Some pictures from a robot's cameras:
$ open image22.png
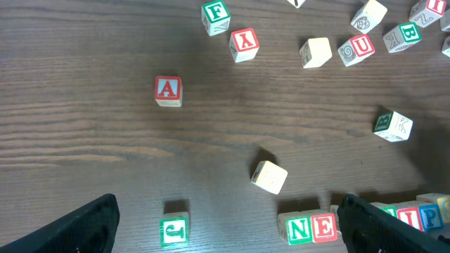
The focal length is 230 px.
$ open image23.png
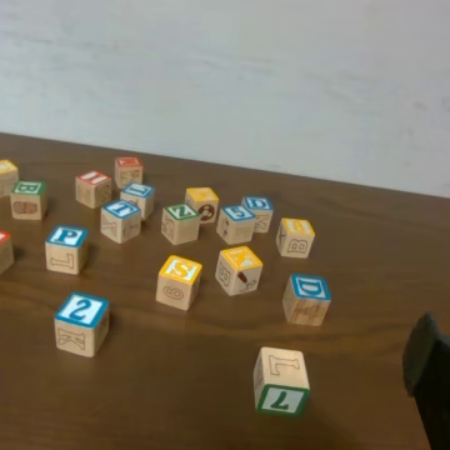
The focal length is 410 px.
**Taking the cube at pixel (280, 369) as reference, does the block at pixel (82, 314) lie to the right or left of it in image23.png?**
left

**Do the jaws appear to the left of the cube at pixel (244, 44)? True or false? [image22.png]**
true

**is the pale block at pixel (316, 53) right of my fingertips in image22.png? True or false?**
true

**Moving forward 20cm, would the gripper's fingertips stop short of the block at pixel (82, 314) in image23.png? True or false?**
false

